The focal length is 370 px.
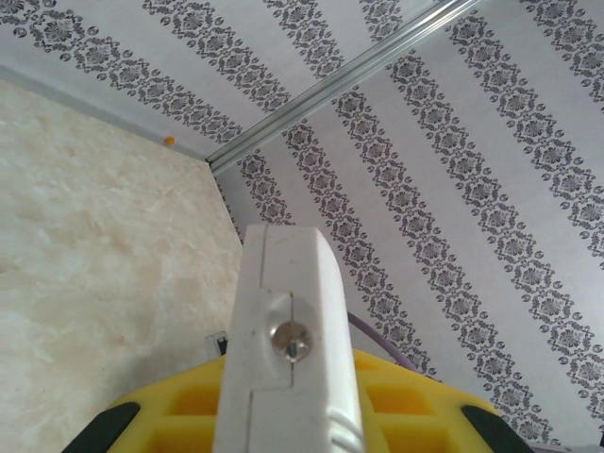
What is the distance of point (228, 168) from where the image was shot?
3.021 ft

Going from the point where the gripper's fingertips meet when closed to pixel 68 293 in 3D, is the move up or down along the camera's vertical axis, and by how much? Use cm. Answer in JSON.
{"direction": "down", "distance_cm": 3.3}

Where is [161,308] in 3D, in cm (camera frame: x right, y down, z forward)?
(-18.0, 10.5, 49.8)

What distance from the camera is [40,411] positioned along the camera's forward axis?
1.019 feet

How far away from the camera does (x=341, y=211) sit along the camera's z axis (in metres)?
0.809

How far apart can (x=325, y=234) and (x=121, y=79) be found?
48.2cm

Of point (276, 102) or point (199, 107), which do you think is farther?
point (276, 102)

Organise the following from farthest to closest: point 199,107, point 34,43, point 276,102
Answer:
point 276,102 → point 199,107 → point 34,43

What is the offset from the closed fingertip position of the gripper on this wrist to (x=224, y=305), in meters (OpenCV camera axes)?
(-0.122, 0.094, 0.537)

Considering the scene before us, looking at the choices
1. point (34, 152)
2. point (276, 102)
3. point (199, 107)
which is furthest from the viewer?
point (276, 102)

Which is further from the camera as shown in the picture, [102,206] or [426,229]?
[426,229]

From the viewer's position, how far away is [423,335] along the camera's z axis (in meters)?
0.728

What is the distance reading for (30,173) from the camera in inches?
16.36

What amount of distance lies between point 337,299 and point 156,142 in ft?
2.441

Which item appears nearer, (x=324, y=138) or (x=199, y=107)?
(x=199, y=107)

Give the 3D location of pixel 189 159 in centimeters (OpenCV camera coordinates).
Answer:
(-22.4, -14.7, 78.1)

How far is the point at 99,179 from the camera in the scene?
1.676 ft

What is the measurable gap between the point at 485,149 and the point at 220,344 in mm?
619

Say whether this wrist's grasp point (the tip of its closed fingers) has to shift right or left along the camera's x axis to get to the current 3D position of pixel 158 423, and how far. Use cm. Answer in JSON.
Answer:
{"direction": "left", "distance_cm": 2.3}

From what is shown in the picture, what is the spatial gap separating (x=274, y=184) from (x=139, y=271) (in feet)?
1.450

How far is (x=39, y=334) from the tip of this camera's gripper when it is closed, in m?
0.348

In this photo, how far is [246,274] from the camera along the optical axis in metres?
0.068

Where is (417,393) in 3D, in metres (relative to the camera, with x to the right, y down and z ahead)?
(0.023, 0.031, 0.070)

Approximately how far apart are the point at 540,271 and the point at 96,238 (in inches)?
28.50

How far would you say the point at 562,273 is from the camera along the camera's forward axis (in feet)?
2.148

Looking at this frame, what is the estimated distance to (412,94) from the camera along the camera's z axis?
0.772 m

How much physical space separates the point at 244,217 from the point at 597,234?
0.698 m
